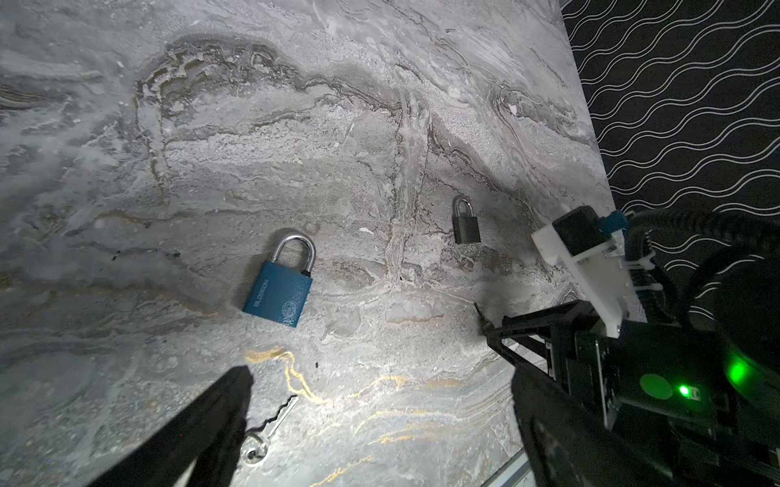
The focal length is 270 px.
Query: Test: the blue padlock at (x=280, y=289) width greater than 6 centimeters? Format: JSON
Result: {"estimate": false}
Query: Quick check: how far is the silver shackle at (x=293, y=235) from the dark padlock at (x=464, y=224)? Use cm. Format: JSON
Result: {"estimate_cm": 18.5}
